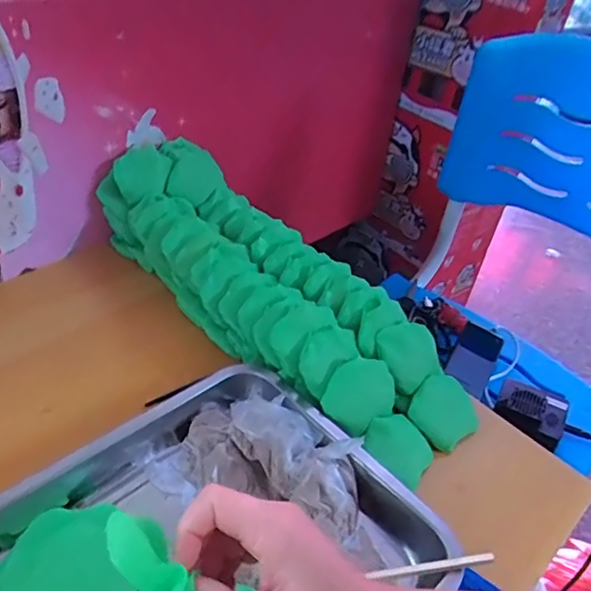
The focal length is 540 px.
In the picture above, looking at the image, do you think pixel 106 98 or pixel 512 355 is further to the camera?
pixel 512 355

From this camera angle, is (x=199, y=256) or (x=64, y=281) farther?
(x=64, y=281)

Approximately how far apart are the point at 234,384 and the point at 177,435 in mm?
71

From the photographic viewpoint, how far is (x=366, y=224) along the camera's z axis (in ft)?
4.731

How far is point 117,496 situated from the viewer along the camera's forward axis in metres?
0.450

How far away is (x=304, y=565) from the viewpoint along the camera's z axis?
0.260m

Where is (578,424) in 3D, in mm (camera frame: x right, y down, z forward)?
(386, 176, 733)

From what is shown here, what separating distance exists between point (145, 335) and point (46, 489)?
0.650 ft

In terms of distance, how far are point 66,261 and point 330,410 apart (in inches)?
16.53

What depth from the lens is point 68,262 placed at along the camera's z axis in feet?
2.310

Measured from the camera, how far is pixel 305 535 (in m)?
0.275

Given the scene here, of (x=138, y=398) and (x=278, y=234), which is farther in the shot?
(x=278, y=234)

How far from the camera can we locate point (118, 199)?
27.34 inches

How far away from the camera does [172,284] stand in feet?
2.134

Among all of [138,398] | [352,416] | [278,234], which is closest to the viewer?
[352,416]

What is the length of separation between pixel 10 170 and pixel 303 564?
1.867 ft

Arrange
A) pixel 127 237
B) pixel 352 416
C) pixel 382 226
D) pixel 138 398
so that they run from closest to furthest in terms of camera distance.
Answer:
pixel 352 416 → pixel 138 398 → pixel 127 237 → pixel 382 226

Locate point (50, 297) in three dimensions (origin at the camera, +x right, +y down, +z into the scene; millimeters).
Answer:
(-302, 3, 662)

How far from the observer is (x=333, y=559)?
0.916 ft

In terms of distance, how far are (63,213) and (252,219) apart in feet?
0.806

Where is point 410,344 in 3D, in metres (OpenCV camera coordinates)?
(0.117, 0.050, 0.549)

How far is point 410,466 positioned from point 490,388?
0.972 ft

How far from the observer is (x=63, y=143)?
0.654 meters
